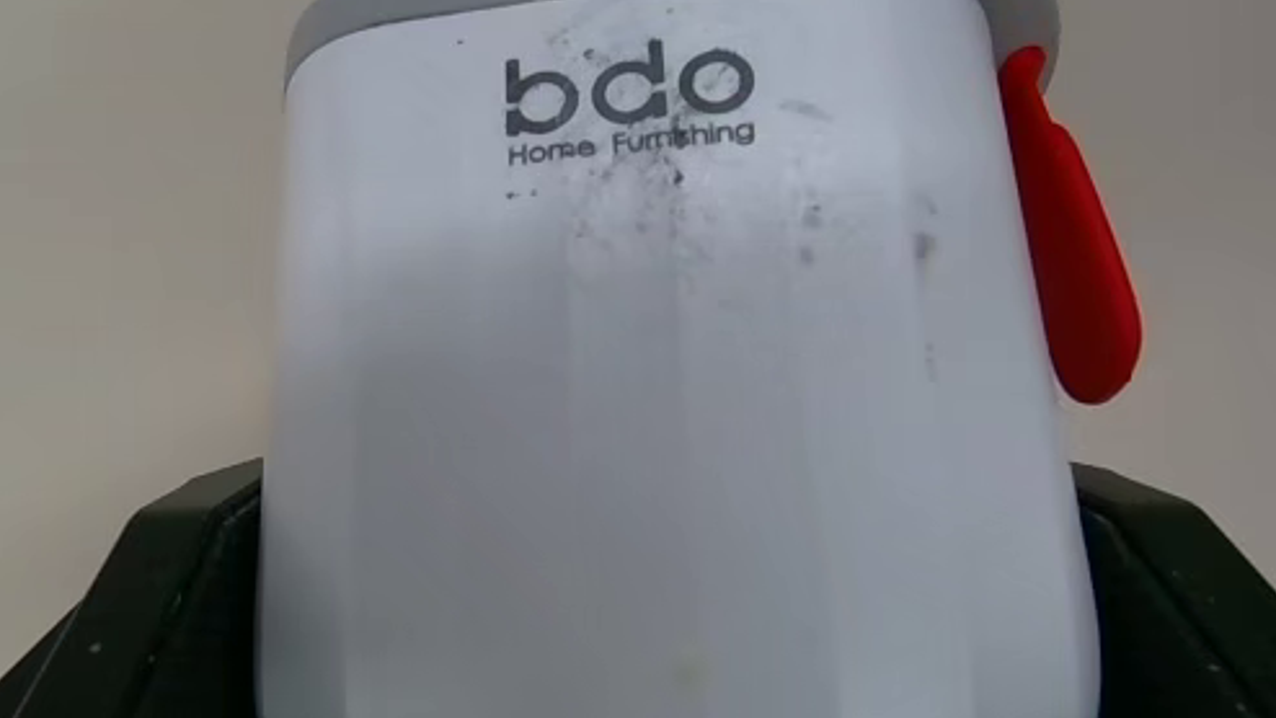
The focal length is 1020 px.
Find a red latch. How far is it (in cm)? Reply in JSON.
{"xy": [1088, 306], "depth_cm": 8.9}
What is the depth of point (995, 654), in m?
0.066
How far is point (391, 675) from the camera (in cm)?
6.8
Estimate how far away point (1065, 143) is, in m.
0.089
